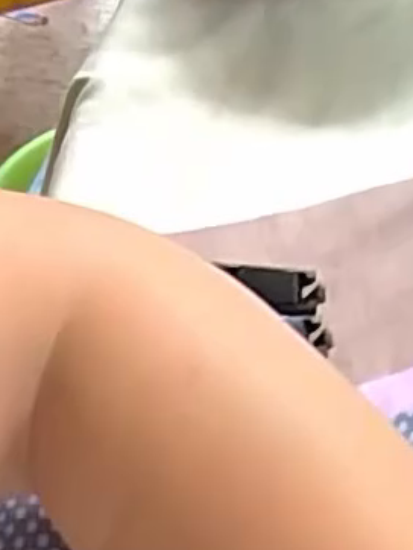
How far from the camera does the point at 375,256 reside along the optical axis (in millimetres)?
322

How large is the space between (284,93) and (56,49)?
127.2 cm

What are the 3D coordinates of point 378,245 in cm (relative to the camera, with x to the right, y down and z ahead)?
(6.2, -1.1, 32.4)

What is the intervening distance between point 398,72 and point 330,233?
0.287 ft

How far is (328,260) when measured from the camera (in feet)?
1.052

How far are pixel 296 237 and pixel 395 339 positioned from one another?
5.0 centimetres

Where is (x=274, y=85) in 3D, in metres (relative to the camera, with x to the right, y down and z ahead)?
(0.028, -0.078, 0.369)

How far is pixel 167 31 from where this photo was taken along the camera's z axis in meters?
0.383

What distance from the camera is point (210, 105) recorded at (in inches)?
14.28

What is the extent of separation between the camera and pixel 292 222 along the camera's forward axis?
332 millimetres

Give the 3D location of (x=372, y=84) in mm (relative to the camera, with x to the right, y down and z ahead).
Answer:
(68, -78, 365)

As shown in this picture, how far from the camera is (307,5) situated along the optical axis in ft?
1.286

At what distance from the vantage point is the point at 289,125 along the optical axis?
1.173 feet

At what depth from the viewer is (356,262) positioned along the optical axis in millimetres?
321

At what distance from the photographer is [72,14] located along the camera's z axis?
1505 mm
